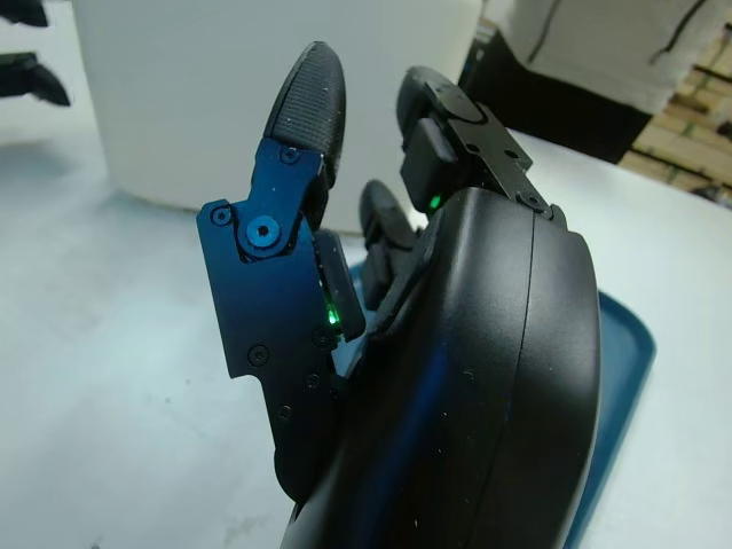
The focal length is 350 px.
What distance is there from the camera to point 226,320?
0.224 ft

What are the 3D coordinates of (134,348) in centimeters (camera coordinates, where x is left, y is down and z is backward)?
(13.5, 4.3, -19.8)

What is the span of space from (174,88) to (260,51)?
63mm

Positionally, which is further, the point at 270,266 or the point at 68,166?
the point at 68,166

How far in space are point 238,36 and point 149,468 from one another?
0.751ft

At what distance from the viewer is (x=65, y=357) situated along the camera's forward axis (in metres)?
0.187

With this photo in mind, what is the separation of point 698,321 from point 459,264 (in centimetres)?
38.6

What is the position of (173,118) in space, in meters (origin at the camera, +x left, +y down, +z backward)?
(0.127, -0.103, -0.222)

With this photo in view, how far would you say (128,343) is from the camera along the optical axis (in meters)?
0.199

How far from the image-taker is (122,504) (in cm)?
15.0

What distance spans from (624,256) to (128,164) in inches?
18.43

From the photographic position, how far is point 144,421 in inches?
6.87

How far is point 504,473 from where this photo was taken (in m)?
0.053

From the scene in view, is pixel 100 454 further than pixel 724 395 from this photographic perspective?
No

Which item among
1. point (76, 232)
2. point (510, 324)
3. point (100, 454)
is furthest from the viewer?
point (76, 232)

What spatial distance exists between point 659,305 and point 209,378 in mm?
385

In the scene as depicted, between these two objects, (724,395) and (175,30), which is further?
(724,395)

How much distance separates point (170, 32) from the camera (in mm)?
189

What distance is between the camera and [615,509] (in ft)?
0.636

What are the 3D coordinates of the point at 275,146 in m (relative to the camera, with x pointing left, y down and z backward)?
(0.020, -0.028, -0.075)

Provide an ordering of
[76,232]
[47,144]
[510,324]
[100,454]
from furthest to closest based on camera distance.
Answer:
1. [47,144]
2. [76,232]
3. [100,454]
4. [510,324]

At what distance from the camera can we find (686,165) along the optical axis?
2130 millimetres

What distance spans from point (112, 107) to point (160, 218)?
3.26 inches
